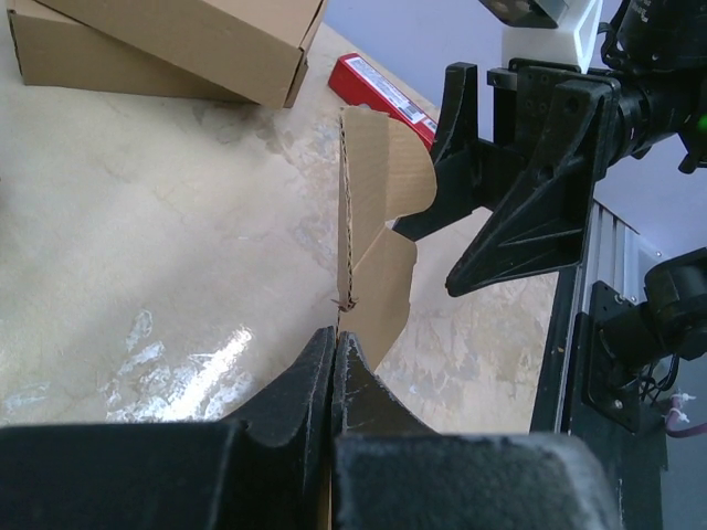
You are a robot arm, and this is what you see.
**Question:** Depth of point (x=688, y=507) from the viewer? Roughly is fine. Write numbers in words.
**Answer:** forty-three centimetres

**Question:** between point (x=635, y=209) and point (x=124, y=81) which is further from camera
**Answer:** point (x=635, y=209)

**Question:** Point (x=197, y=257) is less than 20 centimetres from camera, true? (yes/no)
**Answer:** no

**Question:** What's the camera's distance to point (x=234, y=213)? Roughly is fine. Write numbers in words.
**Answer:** forty centimetres

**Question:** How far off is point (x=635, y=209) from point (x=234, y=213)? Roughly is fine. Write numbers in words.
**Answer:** sixty-four centimetres

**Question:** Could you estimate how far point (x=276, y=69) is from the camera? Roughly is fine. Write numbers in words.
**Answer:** thirty-seven centimetres

